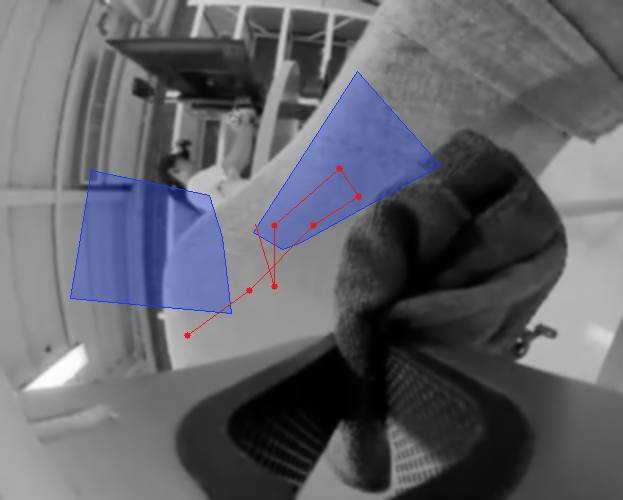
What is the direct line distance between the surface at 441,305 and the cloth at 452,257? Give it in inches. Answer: 0.7 inches
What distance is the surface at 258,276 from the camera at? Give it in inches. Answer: 7.9 inches
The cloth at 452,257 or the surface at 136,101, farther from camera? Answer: the surface at 136,101
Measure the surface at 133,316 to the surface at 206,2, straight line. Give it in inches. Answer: 133.5 inches
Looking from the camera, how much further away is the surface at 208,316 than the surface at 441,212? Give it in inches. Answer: 5.9 inches
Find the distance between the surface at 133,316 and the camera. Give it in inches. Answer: 120.7 inches
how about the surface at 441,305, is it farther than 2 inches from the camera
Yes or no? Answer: yes
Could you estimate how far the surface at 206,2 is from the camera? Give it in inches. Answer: 72.5 inches
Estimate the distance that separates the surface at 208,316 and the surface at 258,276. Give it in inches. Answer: 2.8 inches
